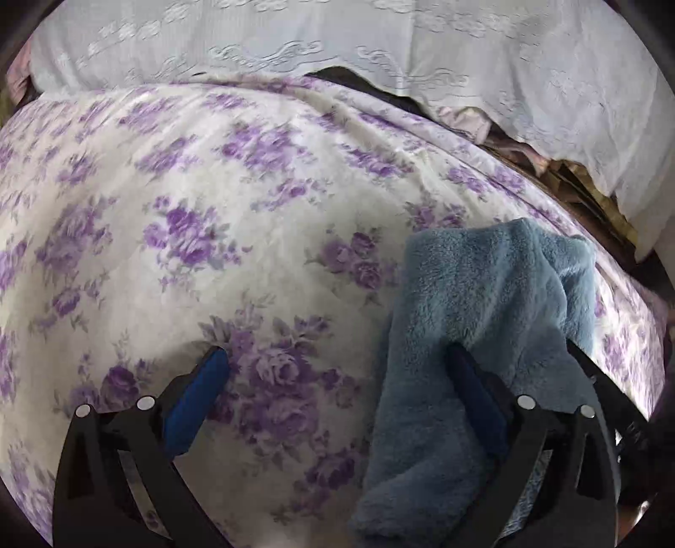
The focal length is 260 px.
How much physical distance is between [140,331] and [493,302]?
163mm

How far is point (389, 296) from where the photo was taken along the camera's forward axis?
5.86 inches

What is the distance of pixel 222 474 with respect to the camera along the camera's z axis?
7.6cm

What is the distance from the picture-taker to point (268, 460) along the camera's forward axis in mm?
86

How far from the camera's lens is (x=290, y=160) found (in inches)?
7.09

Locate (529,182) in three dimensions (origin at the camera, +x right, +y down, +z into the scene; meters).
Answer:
(0.234, -0.112, 0.230)

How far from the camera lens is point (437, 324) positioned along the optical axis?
0.10 meters

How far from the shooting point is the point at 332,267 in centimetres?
14.7

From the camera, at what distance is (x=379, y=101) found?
9.45 inches

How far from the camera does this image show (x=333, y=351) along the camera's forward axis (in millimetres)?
122

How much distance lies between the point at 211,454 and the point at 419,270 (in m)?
0.12

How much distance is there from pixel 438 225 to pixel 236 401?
0.18 metres

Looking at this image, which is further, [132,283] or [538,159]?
[538,159]

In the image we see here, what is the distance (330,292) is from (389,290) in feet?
0.12

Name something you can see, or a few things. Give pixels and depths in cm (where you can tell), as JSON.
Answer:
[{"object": "blue fleece garment", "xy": [472, 337], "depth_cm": 10.1}, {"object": "bedspread", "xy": [210, 210], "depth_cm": 13.9}, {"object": "pale embroidered pillow", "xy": [295, 38]}]

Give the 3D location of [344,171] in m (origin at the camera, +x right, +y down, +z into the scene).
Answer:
(0.008, -0.081, 0.191)

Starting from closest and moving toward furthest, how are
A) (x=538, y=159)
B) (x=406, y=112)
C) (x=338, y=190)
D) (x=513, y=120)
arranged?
1. (x=338, y=190)
2. (x=406, y=112)
3. (x=513, y=120)
4. (x=538, y=159)

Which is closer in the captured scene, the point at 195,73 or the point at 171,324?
the point at 171,324
